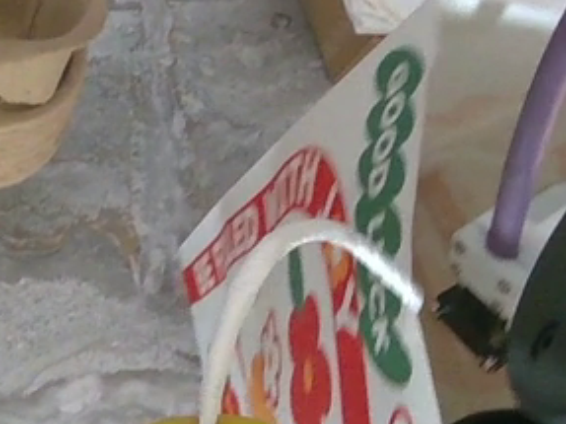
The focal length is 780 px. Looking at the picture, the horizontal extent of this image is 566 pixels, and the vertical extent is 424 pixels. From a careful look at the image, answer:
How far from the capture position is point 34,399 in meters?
0.38

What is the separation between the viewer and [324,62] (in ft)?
1.63

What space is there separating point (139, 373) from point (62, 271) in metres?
0.07

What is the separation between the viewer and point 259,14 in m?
0.49

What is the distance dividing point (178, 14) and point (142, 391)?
0.744 ft

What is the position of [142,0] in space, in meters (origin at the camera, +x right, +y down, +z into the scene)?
(-0.086, -0.130, 0.466)

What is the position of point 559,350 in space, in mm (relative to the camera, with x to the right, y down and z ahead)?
(40, 20, 120)

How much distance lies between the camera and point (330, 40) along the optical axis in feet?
1.58

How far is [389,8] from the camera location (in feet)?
1.44

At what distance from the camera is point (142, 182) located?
43.2 cm

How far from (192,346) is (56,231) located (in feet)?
0.31

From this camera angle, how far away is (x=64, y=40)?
26.0 cm

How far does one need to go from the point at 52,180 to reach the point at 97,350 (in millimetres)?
95

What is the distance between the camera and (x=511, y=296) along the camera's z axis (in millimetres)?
201

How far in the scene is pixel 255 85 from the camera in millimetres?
475

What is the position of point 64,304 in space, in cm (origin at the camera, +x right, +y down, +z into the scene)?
(-11.4, 4.8, 39.7)
